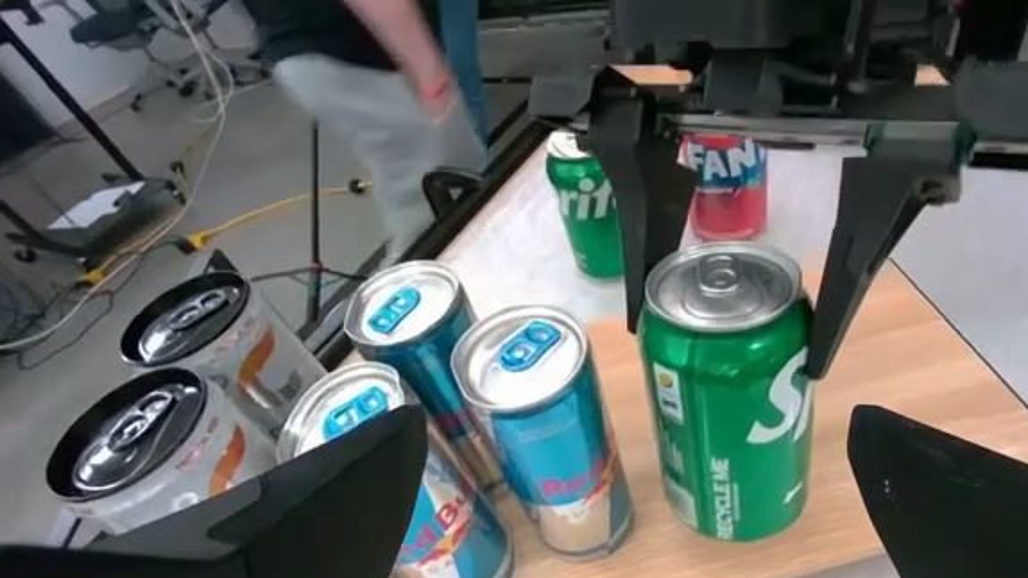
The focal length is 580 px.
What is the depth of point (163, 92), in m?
4.245
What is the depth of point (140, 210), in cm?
286.7
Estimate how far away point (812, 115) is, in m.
0.190
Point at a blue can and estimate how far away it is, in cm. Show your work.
Position in the image: (536, 430)
Opposite edges: (495, 449), (603, 416)
Size in the image = sqrt((603 - 495)^2 + (449 - 416)^2) = 113 px
True size: about 4.3 cm
Depth = focal length * true size / size in the image = 580 * 4.3 / 113 = 22.1 cm
